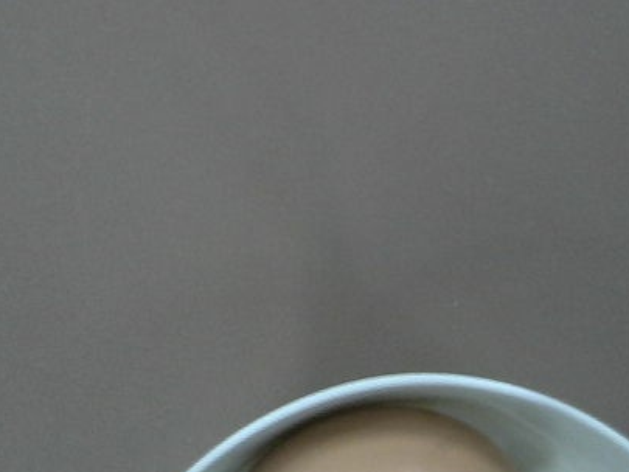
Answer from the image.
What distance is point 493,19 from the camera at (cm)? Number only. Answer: 17.8
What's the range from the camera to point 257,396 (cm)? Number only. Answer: 17.5
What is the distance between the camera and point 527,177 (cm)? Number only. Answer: 17.5
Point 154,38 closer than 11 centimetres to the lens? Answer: no
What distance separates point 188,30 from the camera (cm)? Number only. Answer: 18.2
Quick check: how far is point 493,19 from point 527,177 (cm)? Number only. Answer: 4.1
